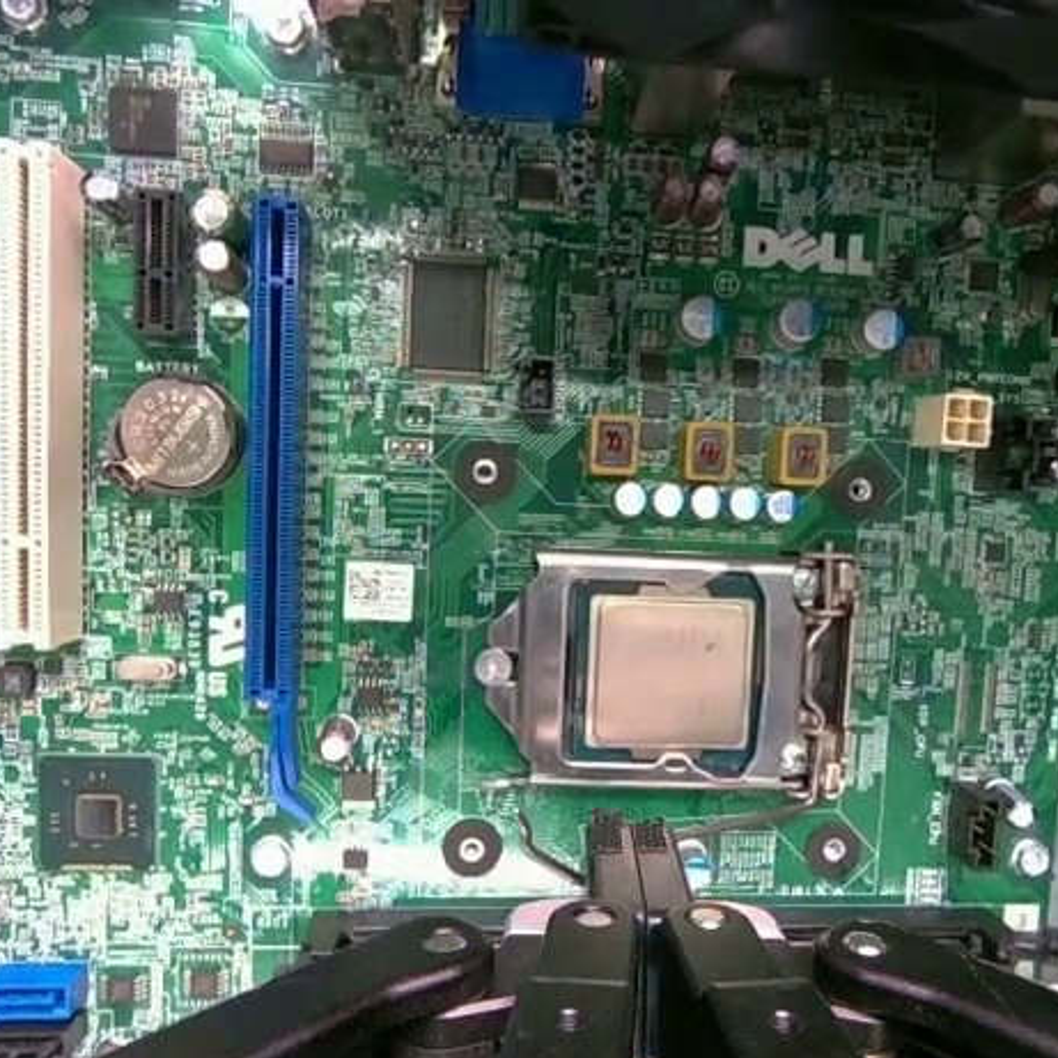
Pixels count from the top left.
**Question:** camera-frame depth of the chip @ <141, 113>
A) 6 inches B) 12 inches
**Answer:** A

